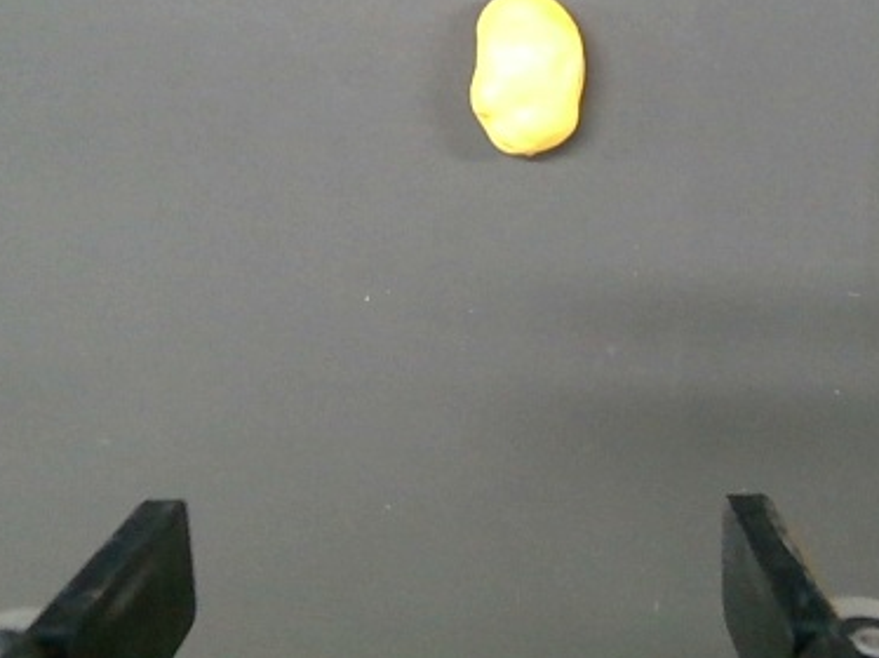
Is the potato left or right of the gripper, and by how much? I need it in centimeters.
right by 1.5 cm
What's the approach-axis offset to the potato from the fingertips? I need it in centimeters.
approximately 36.0 cm
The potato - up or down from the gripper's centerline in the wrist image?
up
